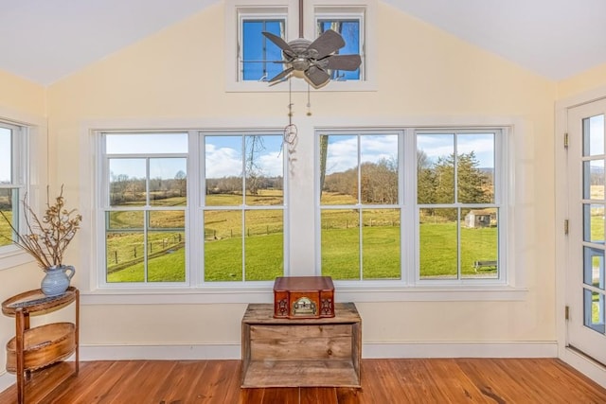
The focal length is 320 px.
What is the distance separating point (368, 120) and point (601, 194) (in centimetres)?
190

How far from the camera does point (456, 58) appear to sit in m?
2.82

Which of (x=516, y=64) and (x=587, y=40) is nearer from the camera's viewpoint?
(x=587, y=40)

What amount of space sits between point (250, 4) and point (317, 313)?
2703 mm

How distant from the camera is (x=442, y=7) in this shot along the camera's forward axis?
255 centimetres

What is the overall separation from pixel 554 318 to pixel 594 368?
434mm

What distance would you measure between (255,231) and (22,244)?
75.8 inches

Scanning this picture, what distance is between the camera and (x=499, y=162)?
9.65 ft

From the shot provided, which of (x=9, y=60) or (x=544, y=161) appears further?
(x=544, y=161)

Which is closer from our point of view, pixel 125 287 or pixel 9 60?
pixel 9 60

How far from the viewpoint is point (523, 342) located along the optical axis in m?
2.83

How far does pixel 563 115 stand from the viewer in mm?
2748

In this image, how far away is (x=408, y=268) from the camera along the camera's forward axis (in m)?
2.93

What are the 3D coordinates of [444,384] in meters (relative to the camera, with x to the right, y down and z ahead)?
(1.08, 1.40, 2.45)

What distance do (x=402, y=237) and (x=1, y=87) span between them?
3444 millimetres

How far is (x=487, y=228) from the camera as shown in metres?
2.96

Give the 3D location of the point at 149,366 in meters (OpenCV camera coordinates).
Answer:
(-1.31, 1.40, 2.72)

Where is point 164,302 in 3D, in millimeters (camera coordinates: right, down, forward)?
(-1233, 892, 2848)

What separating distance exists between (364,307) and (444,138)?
170cm

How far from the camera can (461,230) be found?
297cm

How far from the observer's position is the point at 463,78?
111 inches
